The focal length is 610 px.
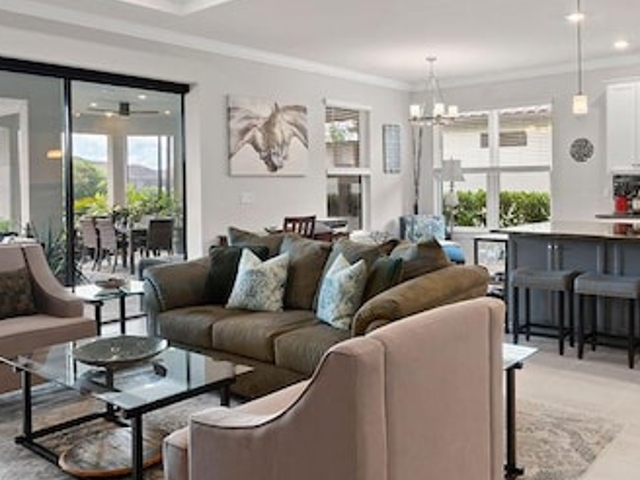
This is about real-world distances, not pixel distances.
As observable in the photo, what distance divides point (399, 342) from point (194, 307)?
2.91 m

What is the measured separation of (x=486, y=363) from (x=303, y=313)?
6.63 feet

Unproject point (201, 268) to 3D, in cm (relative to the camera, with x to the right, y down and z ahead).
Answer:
(-82, 19, 452)

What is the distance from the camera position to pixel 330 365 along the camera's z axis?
5.11 ft

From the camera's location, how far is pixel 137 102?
641 cm

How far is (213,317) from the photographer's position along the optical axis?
399 centimetres

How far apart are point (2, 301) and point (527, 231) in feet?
12.4

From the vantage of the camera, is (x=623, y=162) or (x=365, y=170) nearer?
(x=623, y=162)

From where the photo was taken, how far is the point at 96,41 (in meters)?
5.59

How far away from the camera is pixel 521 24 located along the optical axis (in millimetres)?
5433

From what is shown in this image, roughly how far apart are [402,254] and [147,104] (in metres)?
3.99

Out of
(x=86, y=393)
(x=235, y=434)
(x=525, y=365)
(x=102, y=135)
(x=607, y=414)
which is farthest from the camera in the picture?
(x=102, y=135)

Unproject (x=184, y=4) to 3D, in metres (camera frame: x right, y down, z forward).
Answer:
(-1.12, -1.98, 5.14)

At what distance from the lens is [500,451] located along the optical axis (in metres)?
2.14

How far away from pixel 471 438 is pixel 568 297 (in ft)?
10.6

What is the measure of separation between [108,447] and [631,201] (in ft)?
19.9

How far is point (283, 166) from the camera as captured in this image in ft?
23.4

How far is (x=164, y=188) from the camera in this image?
21.9 ft

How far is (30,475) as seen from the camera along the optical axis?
9.99 ft

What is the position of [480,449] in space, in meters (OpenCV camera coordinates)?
(0.54, 0.69, 2.02)

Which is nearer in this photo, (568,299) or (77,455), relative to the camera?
(77,455)

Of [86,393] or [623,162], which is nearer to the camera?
[86,393]

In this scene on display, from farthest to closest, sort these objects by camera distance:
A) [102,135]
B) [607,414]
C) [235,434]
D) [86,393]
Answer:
[102,135]
[607,414]
[86,393]
[235,434]
